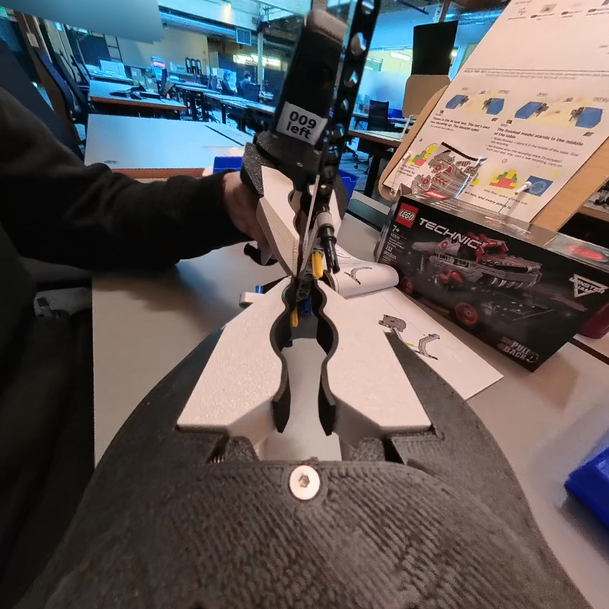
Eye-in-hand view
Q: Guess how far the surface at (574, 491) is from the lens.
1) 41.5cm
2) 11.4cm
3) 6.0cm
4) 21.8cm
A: 4
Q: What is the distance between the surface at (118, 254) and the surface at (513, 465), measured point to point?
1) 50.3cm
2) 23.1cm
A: 1
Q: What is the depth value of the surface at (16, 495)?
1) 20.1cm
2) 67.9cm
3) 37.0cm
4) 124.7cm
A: 1
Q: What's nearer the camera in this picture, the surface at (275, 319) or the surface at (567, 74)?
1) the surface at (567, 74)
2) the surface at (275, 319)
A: 2
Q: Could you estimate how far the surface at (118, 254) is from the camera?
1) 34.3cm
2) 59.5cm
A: 1
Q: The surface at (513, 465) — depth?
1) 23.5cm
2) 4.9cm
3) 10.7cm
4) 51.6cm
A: 1
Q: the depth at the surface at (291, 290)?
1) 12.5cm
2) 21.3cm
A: 1
